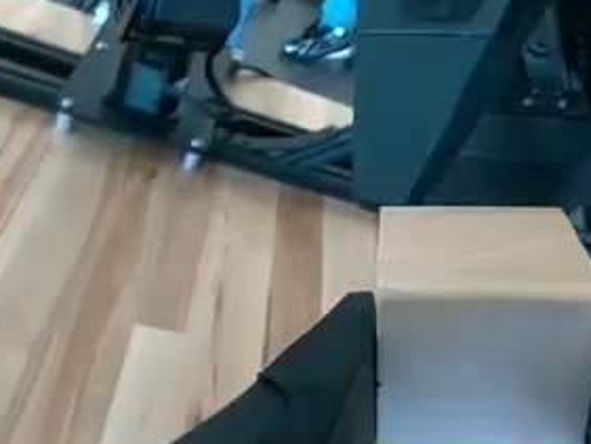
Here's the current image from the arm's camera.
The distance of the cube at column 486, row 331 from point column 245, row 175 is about 21.5 inches.
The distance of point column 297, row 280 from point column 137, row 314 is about 5.1 inches.
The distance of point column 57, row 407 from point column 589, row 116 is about 13.8 inches.
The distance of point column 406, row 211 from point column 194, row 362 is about 14.6 inches.
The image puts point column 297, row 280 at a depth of 21.7 inches.
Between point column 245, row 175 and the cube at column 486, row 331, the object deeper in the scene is point column 245, row 175.
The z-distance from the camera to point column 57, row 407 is 16.4 inches.
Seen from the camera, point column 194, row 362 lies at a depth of 18.3 inches.
